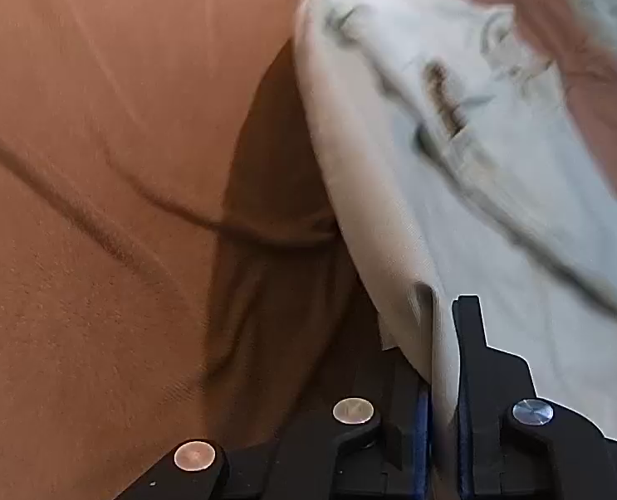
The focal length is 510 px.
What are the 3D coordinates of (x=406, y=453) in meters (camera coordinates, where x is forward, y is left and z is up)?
(0.076, -0.014, -0.033)

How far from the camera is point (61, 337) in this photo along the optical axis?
195 mm

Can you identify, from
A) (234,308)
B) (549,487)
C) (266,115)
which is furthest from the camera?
(266,115)

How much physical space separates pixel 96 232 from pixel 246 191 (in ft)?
0.307

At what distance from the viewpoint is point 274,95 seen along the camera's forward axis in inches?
12.99

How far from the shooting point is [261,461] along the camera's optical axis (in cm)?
7.9

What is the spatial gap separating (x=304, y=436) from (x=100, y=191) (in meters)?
0.188

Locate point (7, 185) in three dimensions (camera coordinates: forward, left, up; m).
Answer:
(0.199, 0.136, 0.022)

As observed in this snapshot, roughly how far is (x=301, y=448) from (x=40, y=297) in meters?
0.163

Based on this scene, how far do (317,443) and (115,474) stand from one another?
15.0 centimetres

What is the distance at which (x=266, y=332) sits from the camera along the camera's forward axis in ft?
0.835

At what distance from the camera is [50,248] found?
0.671ft

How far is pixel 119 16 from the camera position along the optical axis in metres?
0.270

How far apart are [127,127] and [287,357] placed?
0.142 meters

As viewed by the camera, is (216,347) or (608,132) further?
(608,132)

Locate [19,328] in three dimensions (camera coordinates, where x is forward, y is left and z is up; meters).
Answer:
(0.184, 0.119, -0.035)

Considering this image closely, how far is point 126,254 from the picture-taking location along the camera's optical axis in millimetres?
227

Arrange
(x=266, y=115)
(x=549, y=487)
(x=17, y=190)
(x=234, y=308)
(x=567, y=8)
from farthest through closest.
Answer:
(x=567, y=8)
(x=266, y=115)
(x=234, y=308)
(x=17, y=190)
(x=549, y=487)

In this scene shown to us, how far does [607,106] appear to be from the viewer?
2.818ft

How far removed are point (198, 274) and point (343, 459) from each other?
0.181 meters

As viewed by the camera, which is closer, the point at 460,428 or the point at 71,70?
the point at 460,428

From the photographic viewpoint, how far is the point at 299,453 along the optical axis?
75 millimetres

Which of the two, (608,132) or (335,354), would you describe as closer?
(335,354)
